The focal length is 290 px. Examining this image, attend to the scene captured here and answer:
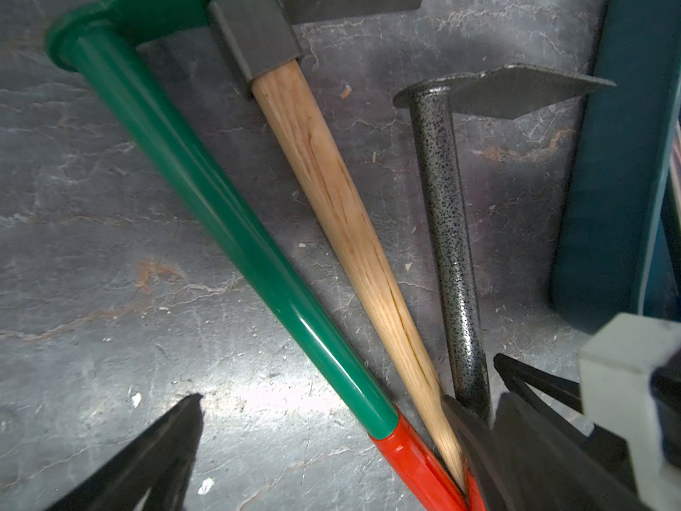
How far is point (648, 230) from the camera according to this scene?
0.631ft

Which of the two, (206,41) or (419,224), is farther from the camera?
(419,224)

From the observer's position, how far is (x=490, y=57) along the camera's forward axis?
0.219m

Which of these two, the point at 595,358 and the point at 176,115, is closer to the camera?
the point at 595,358

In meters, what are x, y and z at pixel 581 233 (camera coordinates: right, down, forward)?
(0.201, -0.017, 0.240)

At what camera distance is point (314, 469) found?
18.8cm

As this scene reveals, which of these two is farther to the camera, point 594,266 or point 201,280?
point 594,266

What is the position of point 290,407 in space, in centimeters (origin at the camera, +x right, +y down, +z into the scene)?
(-2.9, 8.5, 17.8)

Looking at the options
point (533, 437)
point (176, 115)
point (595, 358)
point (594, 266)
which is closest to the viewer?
point (533, 437)

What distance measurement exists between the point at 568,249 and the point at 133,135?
0.311 metres

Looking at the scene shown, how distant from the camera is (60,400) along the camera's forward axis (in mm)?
135

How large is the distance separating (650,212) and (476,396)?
0.547 ft

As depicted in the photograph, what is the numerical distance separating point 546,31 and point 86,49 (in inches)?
12.44

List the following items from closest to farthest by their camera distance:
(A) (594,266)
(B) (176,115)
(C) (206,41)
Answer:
(B) (176,115), (C) (206,41), (A) (594,266)

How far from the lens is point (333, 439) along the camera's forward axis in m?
0.191

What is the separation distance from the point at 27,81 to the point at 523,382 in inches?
11.67

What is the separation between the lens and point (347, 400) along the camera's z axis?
167mm

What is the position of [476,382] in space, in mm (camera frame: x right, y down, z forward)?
(83, 73, 179)

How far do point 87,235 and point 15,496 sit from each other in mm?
109

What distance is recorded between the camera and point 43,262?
0.129m

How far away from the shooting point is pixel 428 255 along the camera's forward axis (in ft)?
0.690

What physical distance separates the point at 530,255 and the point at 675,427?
198 millimetres

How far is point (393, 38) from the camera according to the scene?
0.607 ft
